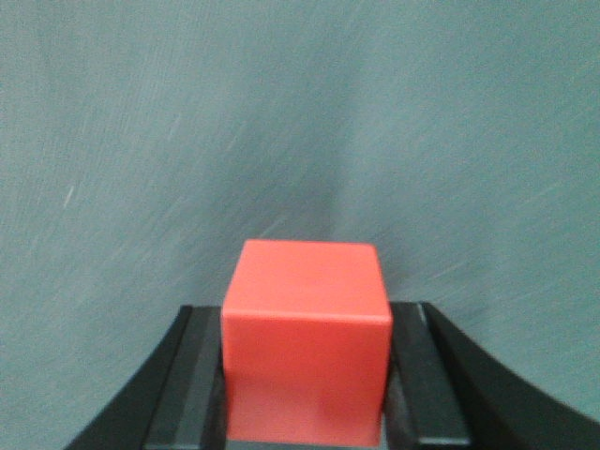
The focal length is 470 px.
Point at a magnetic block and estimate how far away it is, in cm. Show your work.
Location: (307, 322)
Edges: (223, 339), (389, 346)
Size in pixels = √((389 - 223)² + (346 - 339)²) = 166 px
True size ≈ 3.4 cm
Depth = focal length × true size / size in pixels = 470 × 3.4 / 166 = 9.6 cm
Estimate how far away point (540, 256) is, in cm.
17.8
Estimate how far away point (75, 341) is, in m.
0.18
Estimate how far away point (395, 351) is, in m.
0.10
